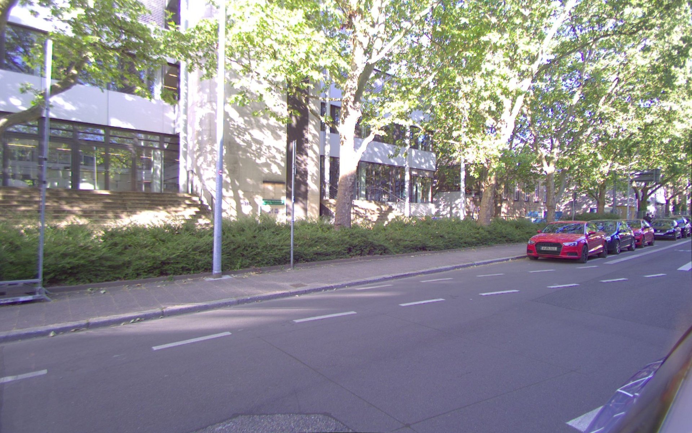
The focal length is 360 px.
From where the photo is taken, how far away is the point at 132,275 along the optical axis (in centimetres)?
717

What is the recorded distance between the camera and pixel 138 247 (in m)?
7.75

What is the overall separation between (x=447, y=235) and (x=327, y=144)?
9970 millimetres

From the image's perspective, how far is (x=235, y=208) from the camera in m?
16.8

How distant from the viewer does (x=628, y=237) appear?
1570 cm

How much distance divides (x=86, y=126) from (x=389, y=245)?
19.5m

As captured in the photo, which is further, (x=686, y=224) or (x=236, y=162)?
(x=686, y=224)

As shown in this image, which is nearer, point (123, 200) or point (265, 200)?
point (123, 200)

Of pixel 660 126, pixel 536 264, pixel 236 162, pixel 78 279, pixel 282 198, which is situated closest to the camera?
pixel 78 279

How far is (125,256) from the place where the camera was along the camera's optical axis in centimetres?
728

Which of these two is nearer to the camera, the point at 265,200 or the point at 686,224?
the point at 265,200

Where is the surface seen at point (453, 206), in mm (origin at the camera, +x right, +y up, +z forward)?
(13647, 663, 43482)

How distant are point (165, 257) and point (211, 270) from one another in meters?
1.01

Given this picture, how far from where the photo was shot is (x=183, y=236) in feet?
27.6

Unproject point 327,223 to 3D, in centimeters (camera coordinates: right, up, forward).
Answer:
(-49, -38, 1254)

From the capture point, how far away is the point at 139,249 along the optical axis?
759 cm

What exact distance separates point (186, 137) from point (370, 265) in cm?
1116

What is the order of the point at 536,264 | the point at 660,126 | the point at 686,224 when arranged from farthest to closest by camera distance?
the point at 660,126 → the point at 686,224 → the point at 536,264

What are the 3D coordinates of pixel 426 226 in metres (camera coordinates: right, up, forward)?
(3.59, -0.58, 14.99)

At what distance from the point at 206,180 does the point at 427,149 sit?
23.1 metres

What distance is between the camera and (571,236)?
12.1 meters

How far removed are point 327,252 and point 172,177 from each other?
49.9 ft

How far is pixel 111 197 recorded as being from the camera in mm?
13739
